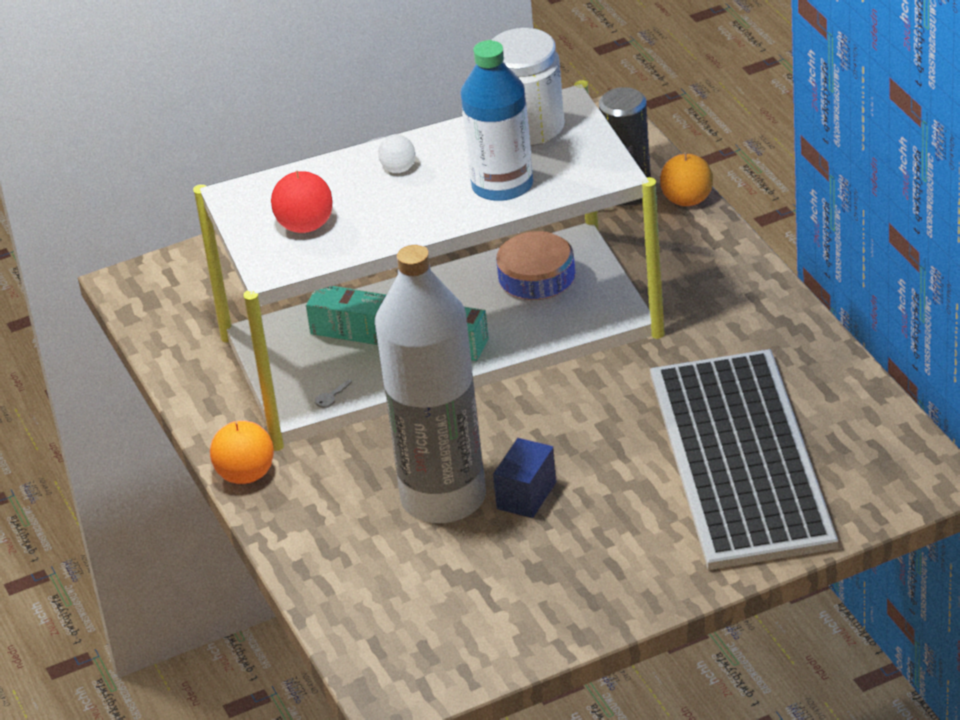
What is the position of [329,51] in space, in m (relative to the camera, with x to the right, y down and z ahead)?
(-0.187, -0.383, 3.647)

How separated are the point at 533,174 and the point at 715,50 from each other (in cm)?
215.7

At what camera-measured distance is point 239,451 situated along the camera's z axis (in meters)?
2.992

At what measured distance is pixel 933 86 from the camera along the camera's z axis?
10.819 feet

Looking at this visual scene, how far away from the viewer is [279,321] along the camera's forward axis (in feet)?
10.508

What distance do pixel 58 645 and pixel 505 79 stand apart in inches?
59.98

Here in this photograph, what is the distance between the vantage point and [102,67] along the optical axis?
138.42 inches

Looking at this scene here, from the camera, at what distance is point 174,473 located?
392.9 centimetres

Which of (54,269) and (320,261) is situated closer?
(320,261)

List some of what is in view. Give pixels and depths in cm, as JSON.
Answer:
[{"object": "key", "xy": [329, 397], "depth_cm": 309.2}, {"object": "bottle", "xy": [496, 127], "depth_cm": 296.3}]

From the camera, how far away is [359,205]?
3039mm

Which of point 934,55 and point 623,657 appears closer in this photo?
point 623,657

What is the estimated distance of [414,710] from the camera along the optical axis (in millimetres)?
2766

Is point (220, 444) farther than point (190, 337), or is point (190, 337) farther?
point (190, 337)

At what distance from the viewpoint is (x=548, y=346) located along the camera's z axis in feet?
10.272

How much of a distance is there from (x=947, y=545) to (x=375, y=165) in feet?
3.348

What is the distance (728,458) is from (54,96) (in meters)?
1.019

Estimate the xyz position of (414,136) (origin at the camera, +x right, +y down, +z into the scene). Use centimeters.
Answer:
(-7.0, -23.8, 312.4)
